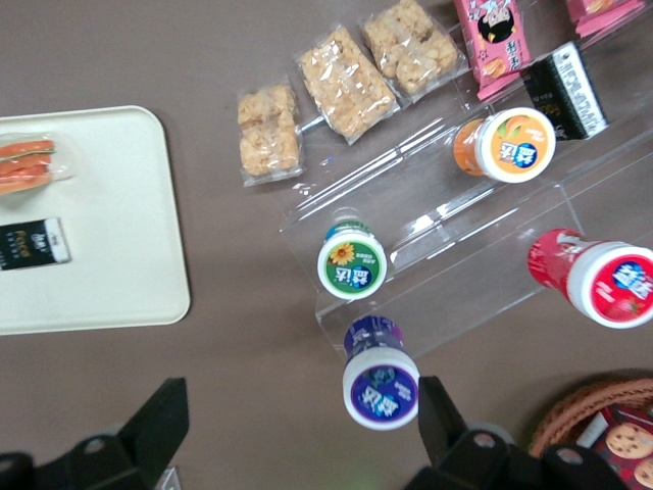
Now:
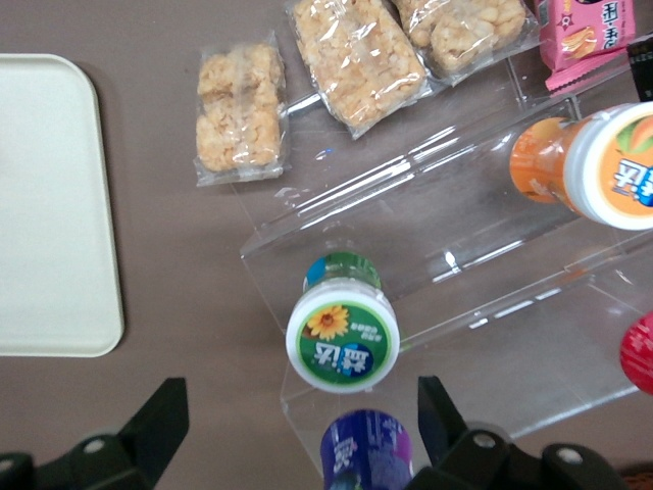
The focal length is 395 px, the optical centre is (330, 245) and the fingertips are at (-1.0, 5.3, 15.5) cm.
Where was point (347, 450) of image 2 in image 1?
[361, 334]
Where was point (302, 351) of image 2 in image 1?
[328, 274]
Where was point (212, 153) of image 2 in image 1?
[252, 163]
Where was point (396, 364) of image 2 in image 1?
[386, 284]
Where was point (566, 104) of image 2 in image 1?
[487, 109]
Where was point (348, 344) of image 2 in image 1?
[355, 267]
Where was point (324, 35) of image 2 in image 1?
[323, 75]
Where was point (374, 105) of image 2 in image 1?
[361, 121]
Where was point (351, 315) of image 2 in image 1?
[355, 248]
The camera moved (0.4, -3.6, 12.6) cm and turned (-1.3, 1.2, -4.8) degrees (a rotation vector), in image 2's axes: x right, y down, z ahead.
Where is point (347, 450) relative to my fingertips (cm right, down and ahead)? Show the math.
Match in image 1: (361, 334)
Lens distortion: small
Without the rotation = (361, 334) rotated by (1.3, -1.2, 4.8) degrees = (345, 326)
Disparity in y = 326 - 450 = -124 px
Pixels from centre = 326 - 245 = 81 px
Depth = (focal length × move down - pixels from centre × move ahead) / disparity = (395 × (-3.6) - 81 × 12.6) / (-124) = (-1422 - 1020.6) / (-124) = -2442.6 / (-124) = 19.7 cm
Right of the camera = (x - centre x) × depth / focal length = (347 - 330) × 19.7 / 395 = 0.8 cm
Down from the camera = (y - centre y) × depth / focal length = (450 - 245) × 19.7 / 395 = 10.2 cm
Offset = (right, down, depth) - fingertips = (0.8, 10.2, 19.7) - (-1.0, 5.3, 15.5) = (1.8, 4.9, 4.2) cm
Between the fingers? no
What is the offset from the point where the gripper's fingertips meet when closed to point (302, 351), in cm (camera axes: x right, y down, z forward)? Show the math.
Match in image 1: (328, 274)
Lens distortion: small
Without the rotation = (328, 274) rotated by (1.3, -1.2, 4.8) degrees = (318, 264)
Disparity in y = 264 - 351 = -87 px
Pixels from centre = 264 - 245 = 19 px
Depth = (focal length × move down - pixels from centre × move ahead) / disparity = (395 × (-3.6) - 19 × 12.6) / (-87) = (-1422 - 239.4) / (-87) = -1661.4 / (-87) = 19.1 cm
Right of the camera = (x - centre x) × depth / focal length = (302 - 330) × 19.1 / 395 = -1.4 cm
Down from the camera = (y - centre y) × depth / focal length = (351 - 245) × 19.1 / 395 = 5.1 cm
Offset = (right, down, depth) - fingertips = (-1.4, 5.1, 19.1) - (-1.0, 5.3, 15.5) = (-0.4, -0.2, 3.6) cm
Between the fingers? no
